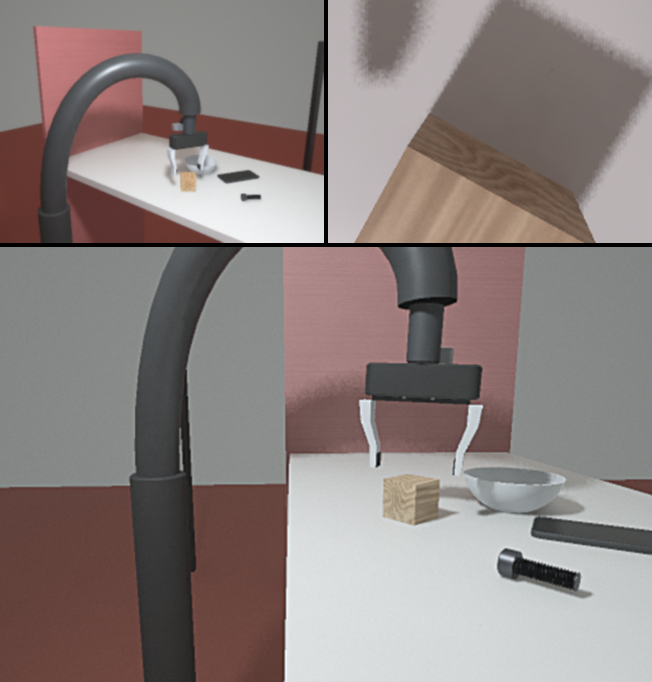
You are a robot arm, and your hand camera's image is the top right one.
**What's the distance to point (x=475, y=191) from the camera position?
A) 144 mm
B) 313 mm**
A) 144 mm

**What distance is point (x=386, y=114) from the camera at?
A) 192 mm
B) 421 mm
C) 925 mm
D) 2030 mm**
A) 192 mm

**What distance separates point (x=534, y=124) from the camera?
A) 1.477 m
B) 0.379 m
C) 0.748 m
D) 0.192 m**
D) 0.192 m

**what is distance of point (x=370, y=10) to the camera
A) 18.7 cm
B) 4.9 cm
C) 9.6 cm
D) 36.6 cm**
A) 18.7 cm

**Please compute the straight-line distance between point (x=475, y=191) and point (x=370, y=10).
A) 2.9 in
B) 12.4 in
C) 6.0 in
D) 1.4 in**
A) 2.9 in

